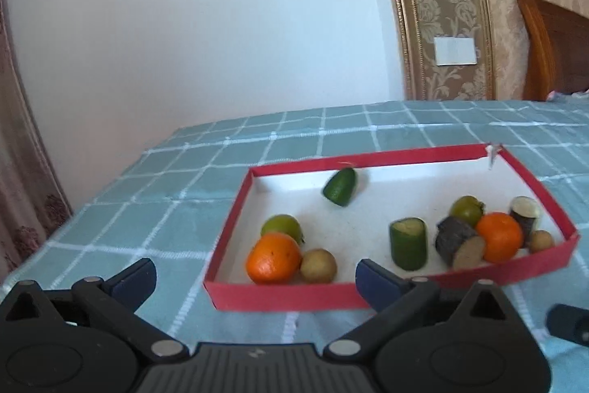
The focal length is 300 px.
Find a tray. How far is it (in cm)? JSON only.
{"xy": [419, 182], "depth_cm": 31.0}
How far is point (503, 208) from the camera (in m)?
0.24
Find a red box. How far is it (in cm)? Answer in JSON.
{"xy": [229, 296], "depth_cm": 20.5}
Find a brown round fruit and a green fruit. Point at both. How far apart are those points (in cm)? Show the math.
Brown round fruit: at (319, 264), depth ≈ 20.8 cm
Green fruit: at (276, 220), depth ≈ 25.4 cm
Gap across the image ≈ 3.9 cm
Depth gap = 25.4 - 20.8 = 4.6 cm
Straight-line distance = √(gap across the image² + depth gap²) = √(3.9² + 4.6²) = 6.0 cm
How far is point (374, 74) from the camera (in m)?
0.85
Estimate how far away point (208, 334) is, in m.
0.20
